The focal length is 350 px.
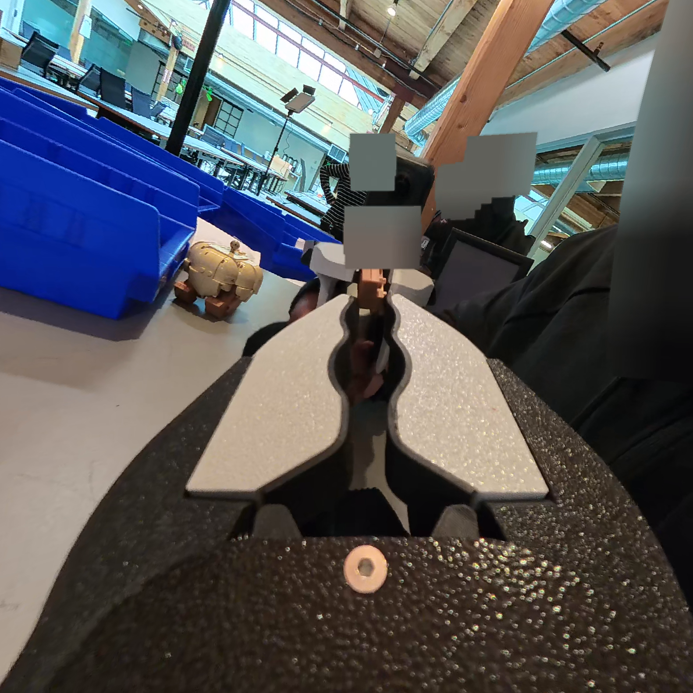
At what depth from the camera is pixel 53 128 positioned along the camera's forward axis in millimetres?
382

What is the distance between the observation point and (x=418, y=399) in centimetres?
8.1

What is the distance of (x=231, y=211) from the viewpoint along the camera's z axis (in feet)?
2.861

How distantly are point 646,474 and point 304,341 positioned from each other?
0.218 meters

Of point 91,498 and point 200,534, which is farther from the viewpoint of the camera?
point 91,498

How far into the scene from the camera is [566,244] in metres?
0.368

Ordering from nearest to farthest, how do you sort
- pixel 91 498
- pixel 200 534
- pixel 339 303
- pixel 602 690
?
pixel 602 690
pixel 200 534
pixel 339 303
pixel 91 498

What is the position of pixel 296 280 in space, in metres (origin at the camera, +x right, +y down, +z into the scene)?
(-0.115, -0.161, 0.848)

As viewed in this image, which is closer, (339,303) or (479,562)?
(479,562)

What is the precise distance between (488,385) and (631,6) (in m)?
4.014

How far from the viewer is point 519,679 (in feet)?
0.133

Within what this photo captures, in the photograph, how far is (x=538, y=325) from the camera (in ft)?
1.120

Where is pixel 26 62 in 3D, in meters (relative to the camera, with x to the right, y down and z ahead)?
(-3.652, -3.274, 4.152)

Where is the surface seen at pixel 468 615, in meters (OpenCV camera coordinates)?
(0.016, 0.034, 0.046)

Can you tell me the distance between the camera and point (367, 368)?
0.775 ft

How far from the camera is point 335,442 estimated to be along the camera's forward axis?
0.238 feet

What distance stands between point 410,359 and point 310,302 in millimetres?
137

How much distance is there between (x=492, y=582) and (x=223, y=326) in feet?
1.202

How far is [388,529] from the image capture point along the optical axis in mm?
221

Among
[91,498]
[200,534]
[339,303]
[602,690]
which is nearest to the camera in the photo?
[602,690]

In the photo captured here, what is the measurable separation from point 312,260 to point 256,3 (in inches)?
258.62

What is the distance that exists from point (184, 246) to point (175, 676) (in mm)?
401

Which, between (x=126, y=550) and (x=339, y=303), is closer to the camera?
(x=126, y=550)
